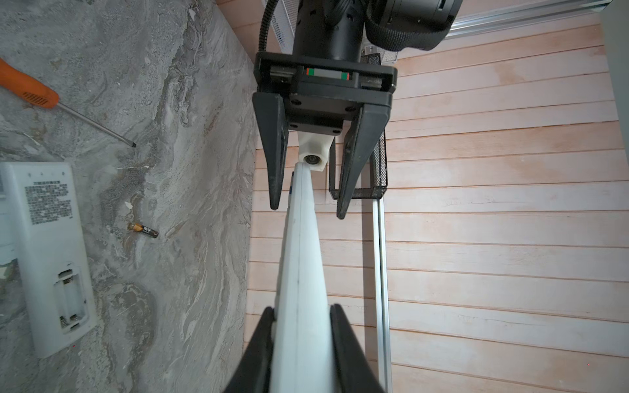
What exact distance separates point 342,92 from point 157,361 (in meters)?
0.455

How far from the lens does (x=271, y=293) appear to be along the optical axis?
25.96 inches

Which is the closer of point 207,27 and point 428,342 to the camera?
point 207,27

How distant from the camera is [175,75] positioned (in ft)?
1.327

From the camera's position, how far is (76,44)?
26.2 cm

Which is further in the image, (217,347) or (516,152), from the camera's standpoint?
(516,152)

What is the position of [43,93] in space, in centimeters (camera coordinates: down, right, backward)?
(-9.4, -25.5, -21.8)

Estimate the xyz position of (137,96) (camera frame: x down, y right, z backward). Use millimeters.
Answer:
(-137, -245, -332)

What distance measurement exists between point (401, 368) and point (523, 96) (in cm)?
74.7

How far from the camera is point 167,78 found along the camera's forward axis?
388 millimetres

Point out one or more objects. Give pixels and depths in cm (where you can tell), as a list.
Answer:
- long white remote control [299, 272]: 8.9 cm
- orange-handled screwdriver [27, 87]
- batteries [144, 230]: 32.7 cm

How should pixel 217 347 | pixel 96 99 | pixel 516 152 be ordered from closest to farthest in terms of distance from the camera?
pixel 96 99
pixel 217 347
pixel 516 152

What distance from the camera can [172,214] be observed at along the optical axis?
1.275 feet

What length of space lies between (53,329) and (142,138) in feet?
0.783

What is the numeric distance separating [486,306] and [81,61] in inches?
34.11

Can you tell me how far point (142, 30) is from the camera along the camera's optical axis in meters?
0.344

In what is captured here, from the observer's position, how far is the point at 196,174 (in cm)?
44.8

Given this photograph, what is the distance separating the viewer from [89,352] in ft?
0.869
